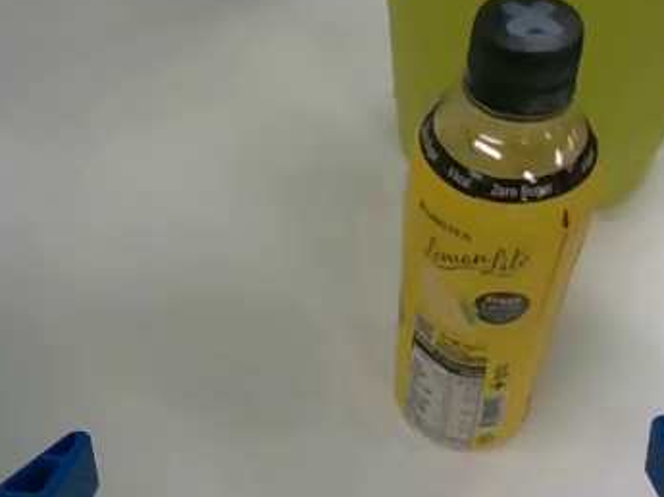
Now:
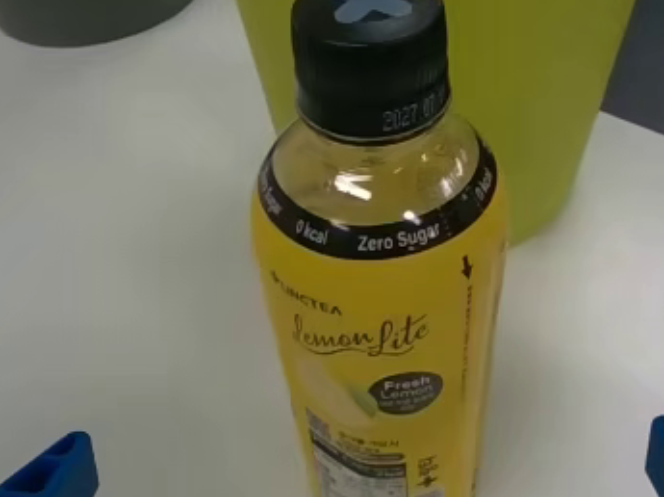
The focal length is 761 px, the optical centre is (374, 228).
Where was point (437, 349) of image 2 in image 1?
[531, 278]
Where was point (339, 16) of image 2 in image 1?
[510, 28]
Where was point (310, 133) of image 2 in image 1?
[468, 105]
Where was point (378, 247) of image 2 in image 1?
[506, 194]
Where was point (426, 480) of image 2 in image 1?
[497, 384]
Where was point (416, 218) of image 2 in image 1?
[533, 178]
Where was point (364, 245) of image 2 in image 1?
[496, 191]
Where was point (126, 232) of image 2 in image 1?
[255, 159]
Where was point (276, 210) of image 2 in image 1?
[433, 157]
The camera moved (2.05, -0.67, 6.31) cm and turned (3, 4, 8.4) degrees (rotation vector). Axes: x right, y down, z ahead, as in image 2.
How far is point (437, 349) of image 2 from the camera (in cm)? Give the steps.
In image 1: (531, 278)
Lens distortion: small
Corrected for the turn = (531, 278) rotated by (-3, -4, -8.4) degrees = (485, 298)
Disparity in y = 298 - 349 = -51 px
Pixels from centre = 298 - 228 = 70 px
Depth = (focal length * move down - pixels from centre * move ahead) / disparity = (761 * (-0.67) - 70 * 6.31) / (-51) = (-509.87 - 441.7) / (-51) = -951.57 / (-51) = 18.7 cm
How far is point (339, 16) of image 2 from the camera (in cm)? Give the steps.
In image 1: (510, 28)
Lens distortion: small
Corrected for the turn = (510, 28) rotated by (-3, -4, -8.4) degrees = (428, 58)
Disparity in x = 428 - 339 = 89 px
Pixels from centre = 428 - 374 = 54 px
Depth = (focal length * move right - pixels from centre * move ahead) / disparity = (761 * 2.05 - 54 * 6.31) / 89 = (1560.05 - 340.74) / 89 = 1219.31 / 89 = 13.7 cm
